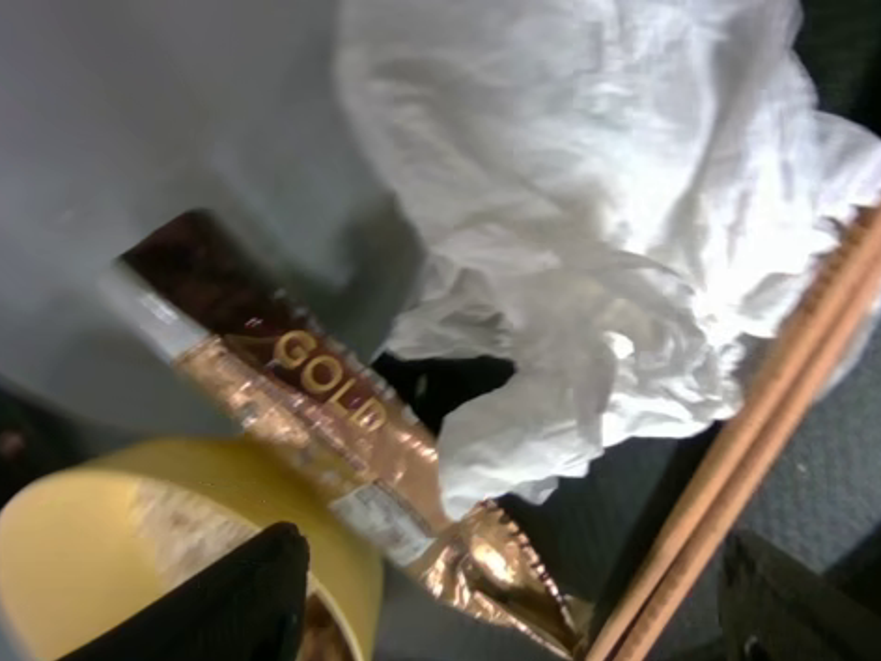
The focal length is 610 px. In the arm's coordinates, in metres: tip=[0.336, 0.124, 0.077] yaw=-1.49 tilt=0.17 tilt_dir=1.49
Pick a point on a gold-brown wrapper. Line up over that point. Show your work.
Gold-brown wrapper: at (308, 400)
Spot straight below the gripper: (529, 465)
Error right in the image: about -0.056 m
Error up in the image: about -0.003 m
Image right, in the arm's axes = (cos(yaw), sin(yaw)) = (cos(-1.49), sin(-1.49)) = (0.081, -0.997)
Image up, in the arm's axes = (-sin(yaw), cos(yaw)) = (0.997, 0.081)
Move = error right * image right + error up * image up = -0.056 * (0.081, -0.997) + (-0.003) * (0.997, 0.081) = (-0.008, 0.056) m
Goal = tip + move = (0.336, 0.124) + (-0.008, 0.056) = (0.328, 0.180) m
Distance to move = sqrt((-0.008)^2 + 0.056^2) = 0.057 m
Lined up to begin with (within 0.02 m)? 0.057 >= 0.02, so no
